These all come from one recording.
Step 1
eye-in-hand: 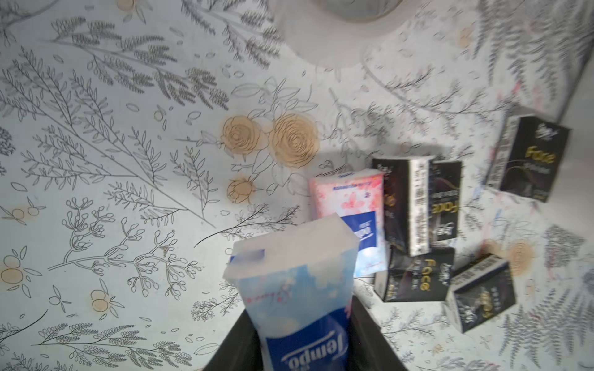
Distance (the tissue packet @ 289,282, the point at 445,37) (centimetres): 21
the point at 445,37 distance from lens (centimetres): 17
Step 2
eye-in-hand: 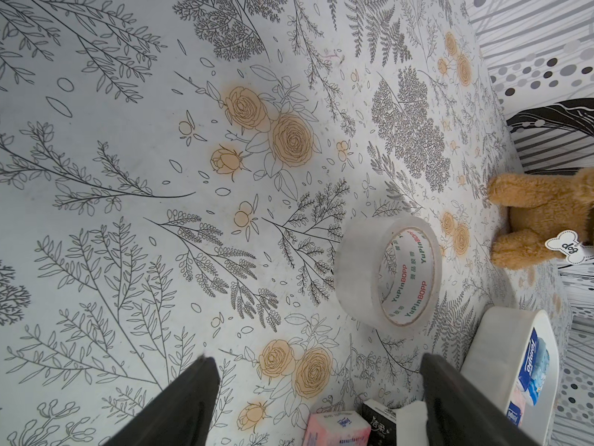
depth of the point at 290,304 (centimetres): 20
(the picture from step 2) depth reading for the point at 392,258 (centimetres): 26
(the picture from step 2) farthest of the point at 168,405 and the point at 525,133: point at 525,133
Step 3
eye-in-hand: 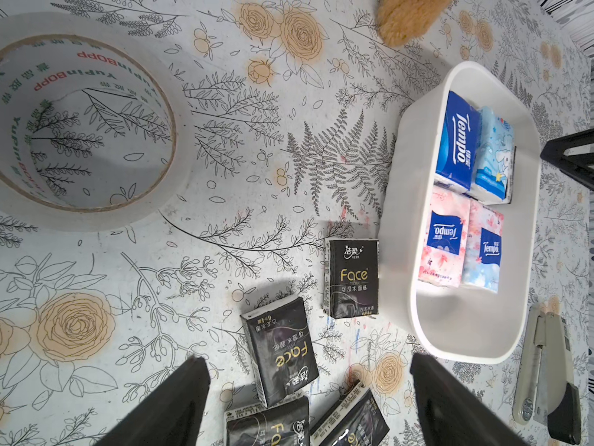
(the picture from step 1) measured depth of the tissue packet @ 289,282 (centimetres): 6
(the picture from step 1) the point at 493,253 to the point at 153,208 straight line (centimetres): 32
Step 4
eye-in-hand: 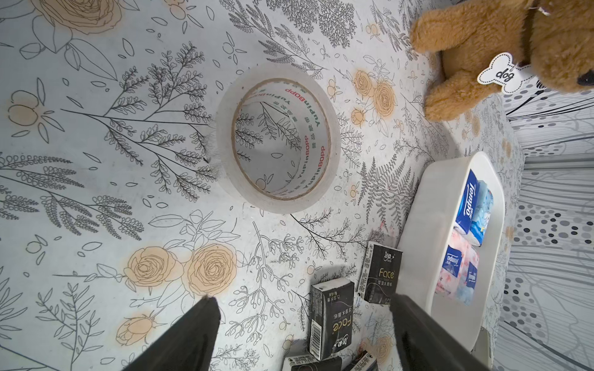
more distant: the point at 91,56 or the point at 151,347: point at 91,56
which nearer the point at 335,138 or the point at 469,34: point at 335,138
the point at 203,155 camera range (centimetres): 16
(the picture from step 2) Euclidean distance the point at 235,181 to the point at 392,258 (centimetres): 18
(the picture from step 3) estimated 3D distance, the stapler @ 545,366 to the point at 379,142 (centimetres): 38
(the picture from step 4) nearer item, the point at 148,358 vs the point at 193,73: point at 148,358
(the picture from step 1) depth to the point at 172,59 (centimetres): 14
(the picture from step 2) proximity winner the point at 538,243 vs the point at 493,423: point at 493,423
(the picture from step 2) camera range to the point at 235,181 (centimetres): 18
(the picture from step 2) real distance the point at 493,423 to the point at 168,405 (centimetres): 8
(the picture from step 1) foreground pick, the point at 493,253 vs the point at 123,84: point at 123,84
